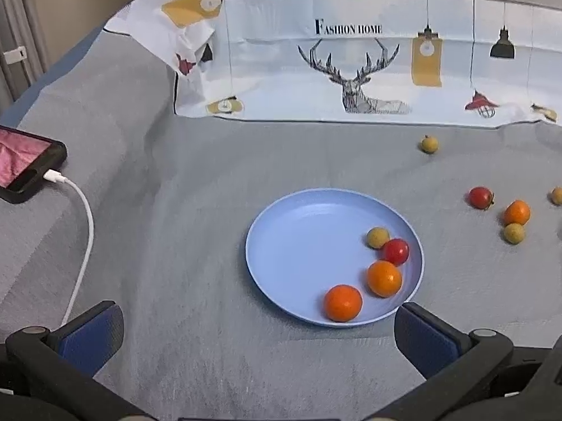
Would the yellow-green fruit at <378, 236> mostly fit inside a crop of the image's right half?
yes
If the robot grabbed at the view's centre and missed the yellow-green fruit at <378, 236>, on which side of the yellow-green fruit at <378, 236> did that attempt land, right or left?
left
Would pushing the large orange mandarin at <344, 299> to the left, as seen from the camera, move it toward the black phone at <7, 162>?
yes
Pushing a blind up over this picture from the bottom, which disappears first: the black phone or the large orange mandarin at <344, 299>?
the large orange mandarin
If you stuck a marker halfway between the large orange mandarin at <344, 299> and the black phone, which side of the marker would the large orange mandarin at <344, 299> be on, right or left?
right
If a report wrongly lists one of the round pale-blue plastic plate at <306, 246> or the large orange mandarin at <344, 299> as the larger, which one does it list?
the large orange mandarin
